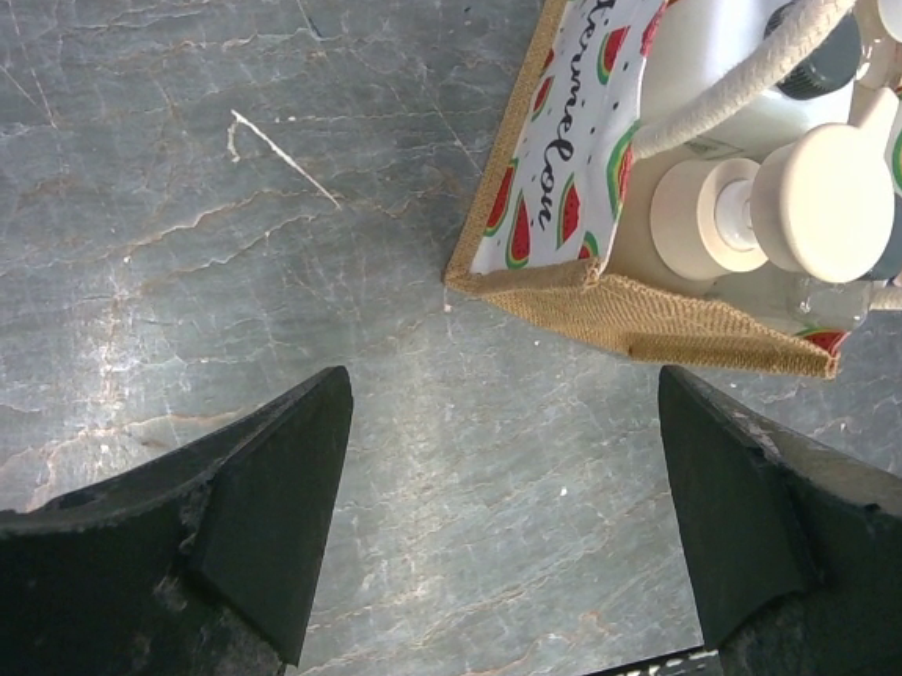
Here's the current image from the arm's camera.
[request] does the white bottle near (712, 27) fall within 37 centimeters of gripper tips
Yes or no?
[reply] Yes
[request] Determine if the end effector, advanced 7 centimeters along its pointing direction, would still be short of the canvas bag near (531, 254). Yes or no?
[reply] Yes
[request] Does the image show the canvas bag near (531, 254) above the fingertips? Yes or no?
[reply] Yes.
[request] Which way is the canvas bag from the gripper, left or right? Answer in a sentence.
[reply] Pretty sure it's right.
